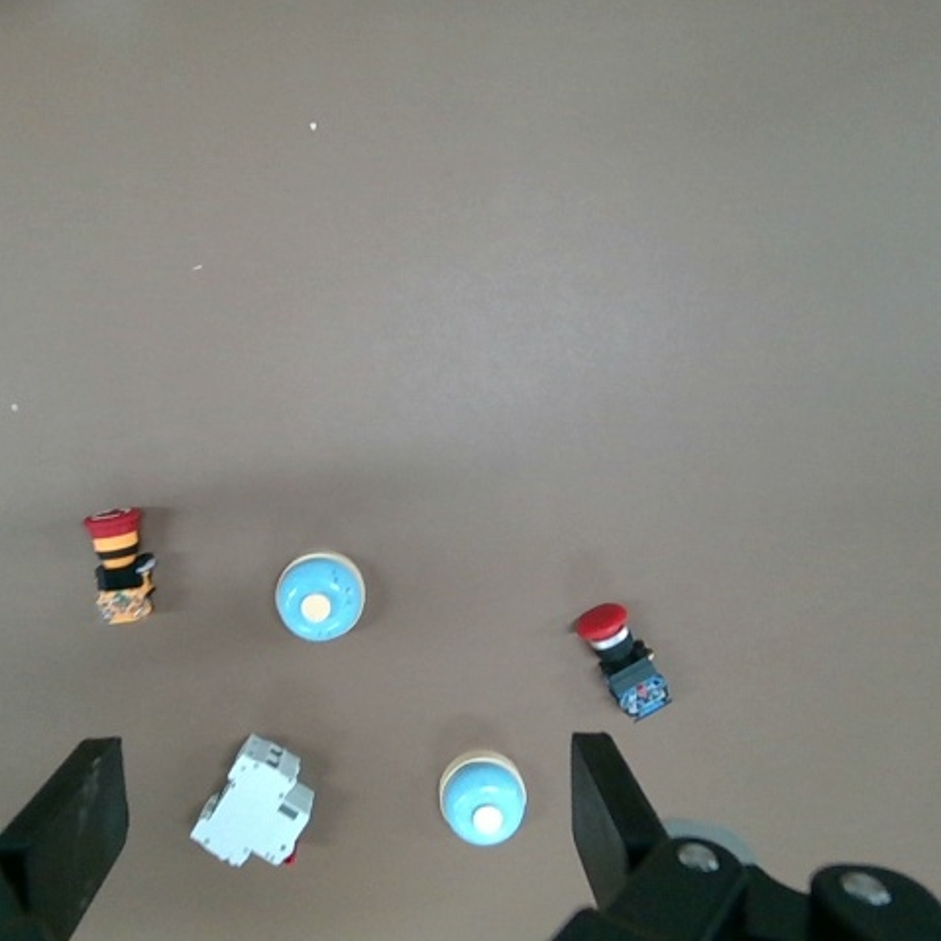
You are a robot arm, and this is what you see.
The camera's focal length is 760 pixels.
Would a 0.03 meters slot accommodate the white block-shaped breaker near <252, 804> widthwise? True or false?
False.
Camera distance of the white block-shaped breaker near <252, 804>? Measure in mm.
538 millimeters.
